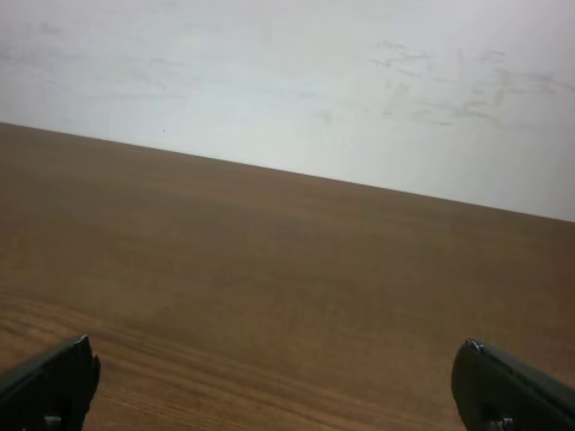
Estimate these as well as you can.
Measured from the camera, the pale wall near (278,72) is 0.578 metres away.
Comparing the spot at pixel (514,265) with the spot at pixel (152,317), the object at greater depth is the spot at pixel (514,265).
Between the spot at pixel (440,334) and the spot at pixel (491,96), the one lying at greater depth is the spot at pixel (491,96).
